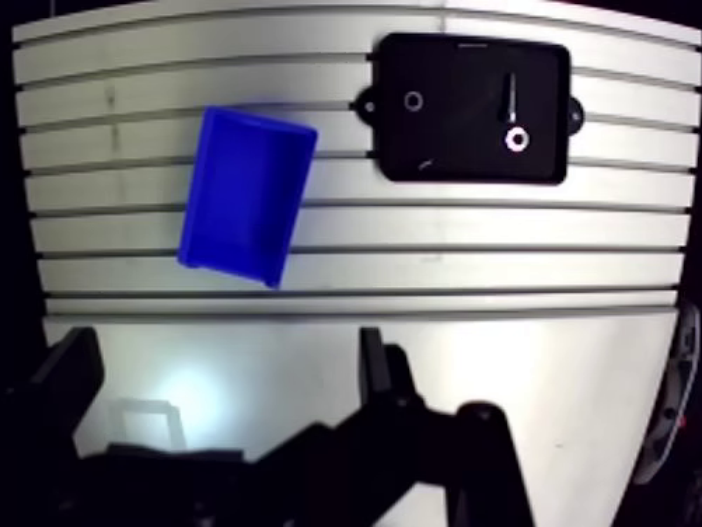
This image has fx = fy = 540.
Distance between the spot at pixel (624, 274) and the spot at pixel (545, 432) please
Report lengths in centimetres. Just about 22.7cm.
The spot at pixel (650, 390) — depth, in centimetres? It's 63.4cm away.
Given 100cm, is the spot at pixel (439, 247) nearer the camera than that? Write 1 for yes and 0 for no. 1
